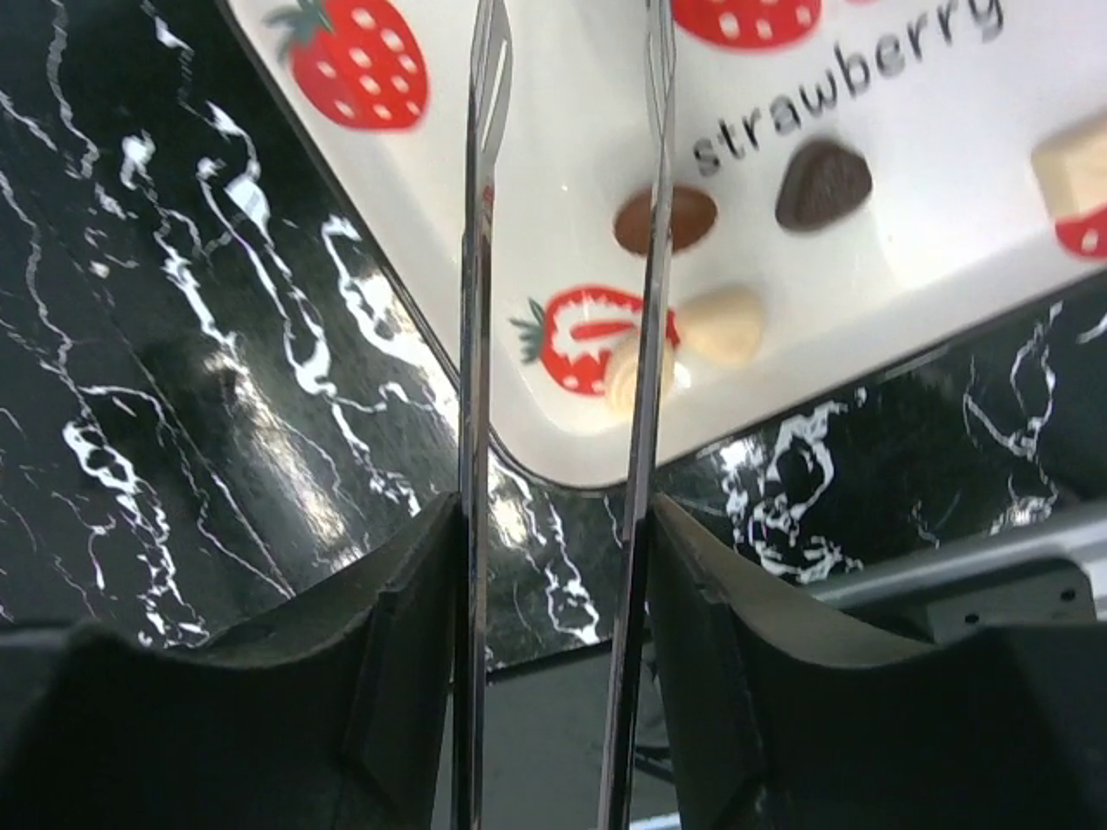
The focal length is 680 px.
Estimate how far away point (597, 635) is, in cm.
34.3
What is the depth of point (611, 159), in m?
0.251
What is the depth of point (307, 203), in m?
0.273
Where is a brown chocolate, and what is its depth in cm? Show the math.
Position in the image: (827, 180)
Edges: (803, 230), (844, 148)
Size in pixels = √((844 − 803)² + (230 − 148)²) = 92 px
Physical size ≈ 3.1 cm
Depth = focal length × physical size ÷ size in pixels = 680 × 3.1 ÷ 92 = 22.9 cm
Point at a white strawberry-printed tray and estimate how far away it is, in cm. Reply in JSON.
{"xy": [943, 90], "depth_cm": 23.1}
